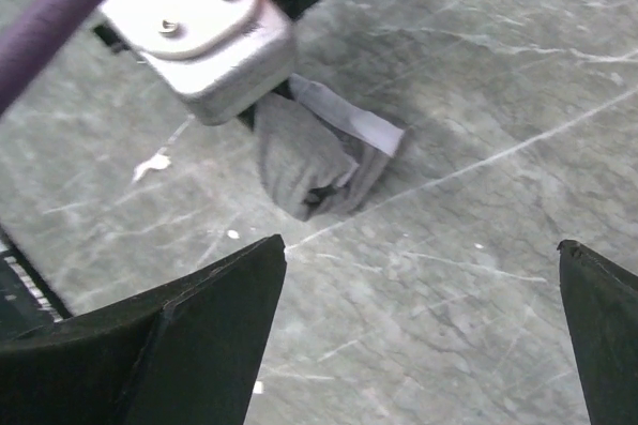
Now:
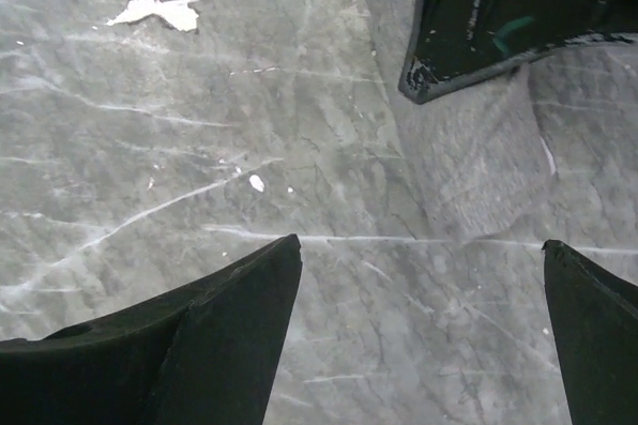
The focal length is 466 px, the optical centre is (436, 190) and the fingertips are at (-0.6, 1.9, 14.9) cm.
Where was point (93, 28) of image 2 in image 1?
[125, 192]
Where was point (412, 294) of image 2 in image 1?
[360, 262]
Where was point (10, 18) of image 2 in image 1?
[92, 209]
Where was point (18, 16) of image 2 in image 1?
[94, 205]
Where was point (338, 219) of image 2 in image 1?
[289, 234]
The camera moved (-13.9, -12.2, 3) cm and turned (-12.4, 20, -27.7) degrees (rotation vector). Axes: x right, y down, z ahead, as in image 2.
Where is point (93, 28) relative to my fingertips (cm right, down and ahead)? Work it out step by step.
Match in image 1: (125, 192)
Lens distortion: small
Corrected for the turn = (125, 192) rotated by (12.4, -20, 27.7) degrees = (-144, -199)
Shift in x = -144 - 93 = -237 px
Pixels from centre = -144 - 436 = -580 px
Depth = (focal length * move right - pixels from centre * move ahead) / shift = (466 * (-13.9) - (-580) * 3) / (-237) = (-6477.4 - (-1740)) / (-237) = -4737.4 / (-237) = 20.0 cm
Right of the camera: about -14.9 cm
Down from the camera: about -7.1 cm
Offset = (right, down, depth) - fingertips = (-14.9, -7.1, 20.0) - (-0.6, 1.9, 14.9) = (-14.3, -9.0, 5.1) cm
Between the fingers? no
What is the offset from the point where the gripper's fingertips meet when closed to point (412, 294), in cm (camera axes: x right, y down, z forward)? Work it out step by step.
Match in image 1: (360, 262)
Lens distortion: small
Corrected for the turn = (360, 262) rotated by (12.4, -20, 27.7) degrees = (177, 74)
Shift in x = 177 - 412 = -235 px
Pixels from centre = 177 - 436 = -259 px
Depth = (focal length * move right - pixels from centre * move ahead) / shift = (466 * (-13.9) - (-259) * 3) / (-235) = (-6477.4 - (-777)) / (-235) = -5700.4 / (-235) = 24.3 cm
Right of the camera = (x - centre x) * depth / focal length = (412 - 436) * 24.3 / 466 = -1.3 cm
Down from the camera = (y - centre y) * depth / focal length = (294 - 190) * 24.3 / 466 = 5.4 cm
Offset = (right, down, depth) - fingertips = (-1.3, 5.4, 24.3) - (-0.6, 1.9, 14.9) = (-0.7, 3.5, 9.4) cm
Between the fingers? no
